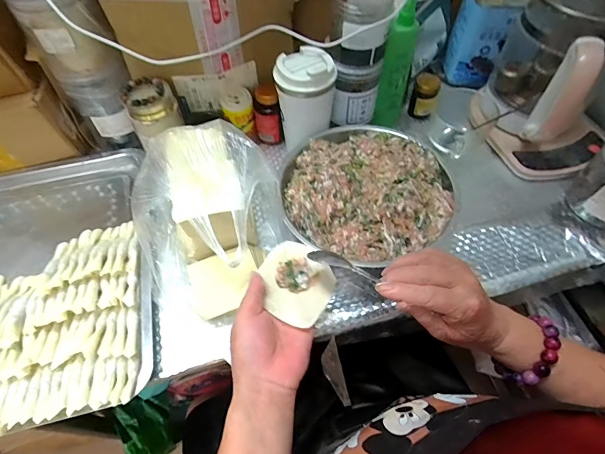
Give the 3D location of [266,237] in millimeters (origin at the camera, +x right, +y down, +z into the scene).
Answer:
(-51, 15, 516)

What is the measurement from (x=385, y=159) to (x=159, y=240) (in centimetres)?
31.8

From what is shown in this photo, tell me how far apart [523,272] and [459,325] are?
8.94 inches

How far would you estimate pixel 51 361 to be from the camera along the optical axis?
0.409m

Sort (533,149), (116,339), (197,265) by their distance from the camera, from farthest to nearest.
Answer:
(533,149)
(197,265)
(116,339)

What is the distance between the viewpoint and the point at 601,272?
0.480m

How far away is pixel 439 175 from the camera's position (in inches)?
19.41

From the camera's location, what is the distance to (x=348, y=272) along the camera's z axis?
1.615ft

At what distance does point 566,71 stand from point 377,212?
0.283 m

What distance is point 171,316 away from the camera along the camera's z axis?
46.5 cm

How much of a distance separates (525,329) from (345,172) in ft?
0.842

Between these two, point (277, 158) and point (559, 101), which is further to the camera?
point (277, 158)

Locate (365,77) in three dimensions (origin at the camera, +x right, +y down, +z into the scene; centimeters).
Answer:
(9.3, -22.1, 54.4)

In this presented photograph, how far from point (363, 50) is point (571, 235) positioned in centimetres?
38.0

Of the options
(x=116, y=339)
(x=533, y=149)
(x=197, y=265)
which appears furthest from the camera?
(x=533, y=149)

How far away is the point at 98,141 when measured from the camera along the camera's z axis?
618 mm

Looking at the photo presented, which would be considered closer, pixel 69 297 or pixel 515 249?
pixel 69 297

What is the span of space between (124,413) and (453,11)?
1.017m

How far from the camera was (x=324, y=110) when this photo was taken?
54.3cm

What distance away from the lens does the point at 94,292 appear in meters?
0.452

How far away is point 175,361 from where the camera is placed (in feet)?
1.457

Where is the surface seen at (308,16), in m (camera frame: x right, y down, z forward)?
(0.010, -0.322, 0.561)

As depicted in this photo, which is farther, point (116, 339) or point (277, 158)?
point (277, 158)
